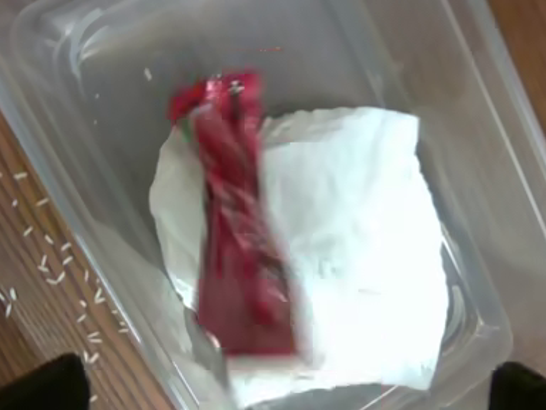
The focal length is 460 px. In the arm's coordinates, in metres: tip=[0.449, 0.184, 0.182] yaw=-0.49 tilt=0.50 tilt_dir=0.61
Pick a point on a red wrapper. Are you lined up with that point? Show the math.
Red wrapper: pixel (215, 110)
Where the gripper would land: (223, 281)
Gap right in the image ≈ -0.005 m
Gap up in the image ≈ 0.082 m
Image right, in the arm's axes = (cos(yaw), sin(yaw)) = (cos(-0.49), sin(-0.49)) = (0.882, -0.471)
Image up, in the arm's axes = (-sin(yaw), cos(yaw)) = (0.471, 0.882)
Move = gap right × image right + gap up × image up = -0.005 × (0.882, -0.471) + 0.082 × (0.471, 0.882) = (0.034, 0.075) m
Target = tip + move = (0.449, 0.184) + (0.034, 0.075) = (0.483, 0.259) m
Distance to move = √(0.034² + 0.075²) = 0.082 m
Lined up (within 0.02 m)? 0.082 ≥ 0.02, so no
